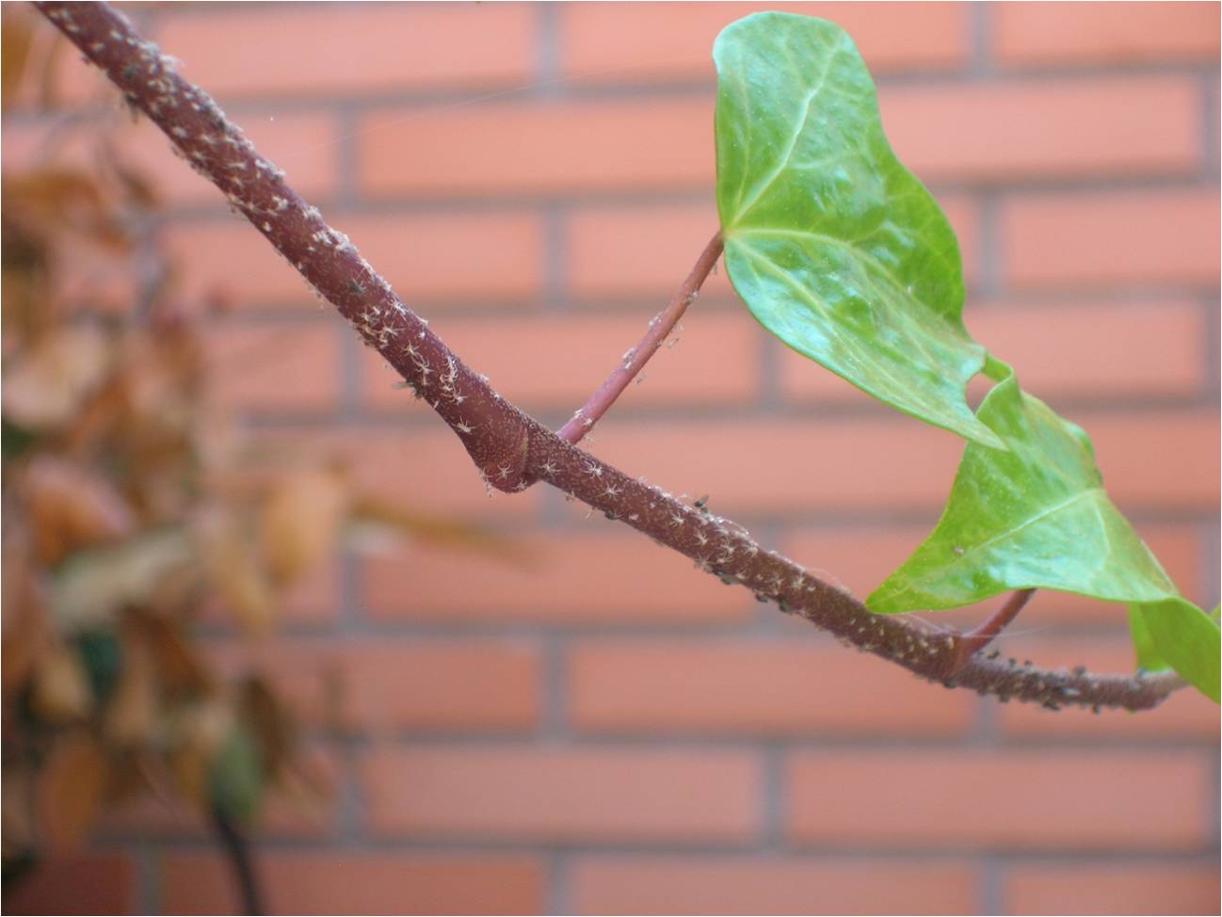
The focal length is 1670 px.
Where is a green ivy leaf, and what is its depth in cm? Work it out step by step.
Pixel: (837, 221)
Edge pixels: (742, 20), (976, 442)
Size in the image = √((976 − 742)² + (442 − 20)²) = 483 px
Actual size ≈ 6.9 cm
Distance from the camera = focal length × actual size ÷ size in the image = 1670 × 6.9 ÷ 483 = 23.9 cm
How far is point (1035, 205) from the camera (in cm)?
50.7
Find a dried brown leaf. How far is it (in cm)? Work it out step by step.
Pixel: (72, 790)
Edge pixels: (58, 848), (87, 732)
Size in the image = √((87 − 58)² + (848 − 732)²) = 120 px
Actual size ≈ 3.0 cm
Distance from the camera = focal length × actual size ÷ size in the image = 1670 × 3.0 ÷ 120 = 41.8 cm
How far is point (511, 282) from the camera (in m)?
0.518
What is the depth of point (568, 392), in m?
0.511
